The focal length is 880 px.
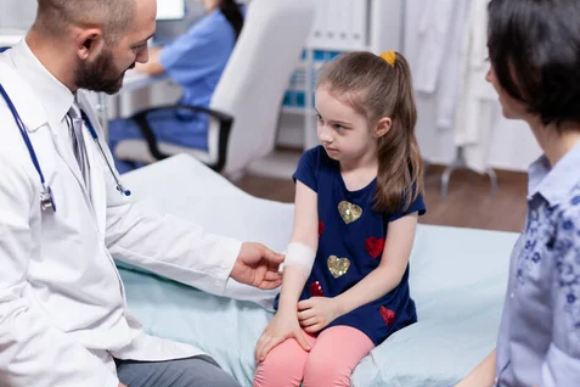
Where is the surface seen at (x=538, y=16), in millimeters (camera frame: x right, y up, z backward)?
(275, 196, -967)

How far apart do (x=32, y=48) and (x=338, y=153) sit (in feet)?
2.00

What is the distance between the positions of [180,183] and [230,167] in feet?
3.34

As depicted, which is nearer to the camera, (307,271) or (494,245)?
(307,271)

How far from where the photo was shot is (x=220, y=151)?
10.8ft

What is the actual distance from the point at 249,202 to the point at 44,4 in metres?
1.01

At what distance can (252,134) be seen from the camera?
3431 mm

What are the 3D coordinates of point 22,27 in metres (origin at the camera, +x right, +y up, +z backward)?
(-0.95, 0.59, -3.13)

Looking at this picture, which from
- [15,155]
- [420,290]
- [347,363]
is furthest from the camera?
[420,290]

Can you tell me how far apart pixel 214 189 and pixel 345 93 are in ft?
2.44

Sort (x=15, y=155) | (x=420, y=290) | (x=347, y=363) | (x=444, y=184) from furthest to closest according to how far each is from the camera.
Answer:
(x=444, y=184), (x=420, y=290), (x=347, y=363), (x=15, y=155)

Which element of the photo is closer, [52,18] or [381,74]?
[52,18]

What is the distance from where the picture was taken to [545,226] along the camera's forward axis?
39.3 inches

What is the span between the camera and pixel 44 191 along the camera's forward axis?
141 cm

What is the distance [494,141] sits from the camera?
439 cm

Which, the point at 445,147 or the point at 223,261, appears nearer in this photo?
the point at 223,261

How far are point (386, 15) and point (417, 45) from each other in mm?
286

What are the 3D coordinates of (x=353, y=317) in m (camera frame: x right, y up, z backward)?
(0.13, -0.24, -1.73)

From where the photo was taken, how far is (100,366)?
1.43 meters

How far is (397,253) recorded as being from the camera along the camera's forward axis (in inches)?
68.3

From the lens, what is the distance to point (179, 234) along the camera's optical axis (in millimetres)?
1852

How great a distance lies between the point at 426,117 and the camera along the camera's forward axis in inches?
177

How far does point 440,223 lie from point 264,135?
84cm
